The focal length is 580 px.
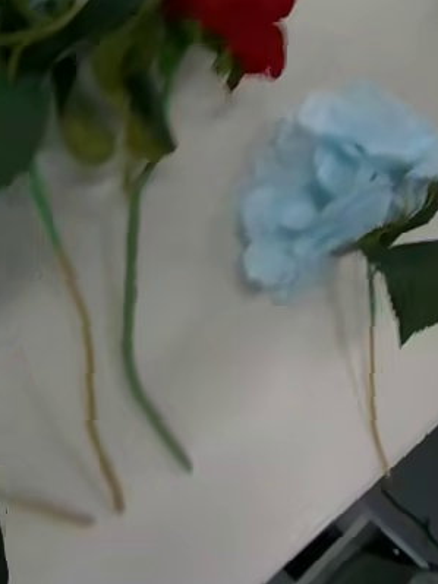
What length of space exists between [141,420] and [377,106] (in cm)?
22.8

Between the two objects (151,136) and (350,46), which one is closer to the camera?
(151,136)

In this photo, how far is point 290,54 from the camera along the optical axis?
347 millimetres

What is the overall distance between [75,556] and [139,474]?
49mm

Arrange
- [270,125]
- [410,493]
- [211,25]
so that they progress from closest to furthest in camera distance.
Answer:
[211,25] < [270,125] < [410,493]

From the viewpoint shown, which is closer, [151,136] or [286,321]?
[151,136]

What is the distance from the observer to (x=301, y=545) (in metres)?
0.412

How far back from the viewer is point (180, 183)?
1.037 ft

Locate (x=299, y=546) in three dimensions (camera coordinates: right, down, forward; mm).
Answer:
(56, 175, 411)

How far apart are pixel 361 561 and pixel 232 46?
62.4cm

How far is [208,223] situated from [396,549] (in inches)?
21.38

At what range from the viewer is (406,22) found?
409 mm

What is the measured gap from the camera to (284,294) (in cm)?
37.1

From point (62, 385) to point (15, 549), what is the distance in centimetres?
7.9

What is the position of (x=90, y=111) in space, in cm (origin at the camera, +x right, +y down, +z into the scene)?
(-6.0, -8.4, 26.3)

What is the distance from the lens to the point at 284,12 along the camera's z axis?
26.2 centimetres

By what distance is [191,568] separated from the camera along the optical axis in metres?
0.357

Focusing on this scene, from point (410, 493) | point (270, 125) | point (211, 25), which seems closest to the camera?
point (211, 25)

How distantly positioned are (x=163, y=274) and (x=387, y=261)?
0.120m

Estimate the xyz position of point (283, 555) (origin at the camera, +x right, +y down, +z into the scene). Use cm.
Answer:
(4.4, 17.6, 40.2)

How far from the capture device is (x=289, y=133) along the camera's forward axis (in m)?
0.349

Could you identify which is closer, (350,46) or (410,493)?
(350,46)

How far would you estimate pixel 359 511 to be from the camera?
71.9cm
